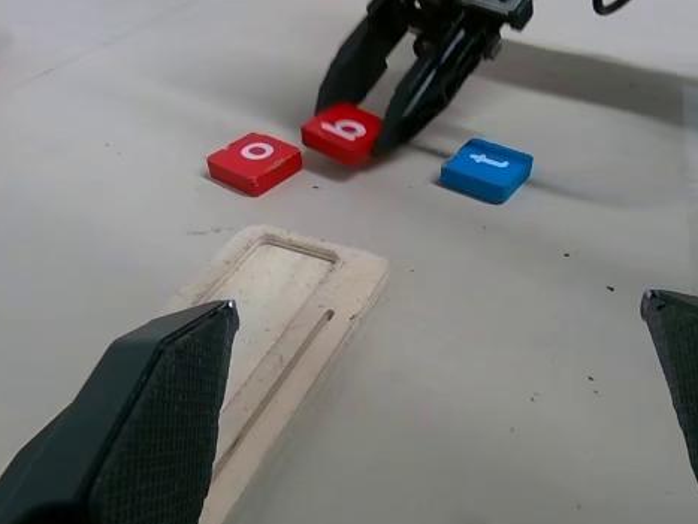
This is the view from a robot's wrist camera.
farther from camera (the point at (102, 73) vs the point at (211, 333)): The point at (102, 73).
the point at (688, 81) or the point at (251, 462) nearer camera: The point at (251, 462).
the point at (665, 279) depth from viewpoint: 8.0 in.
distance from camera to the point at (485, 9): 10.2 in.
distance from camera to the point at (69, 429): 2.6 in.
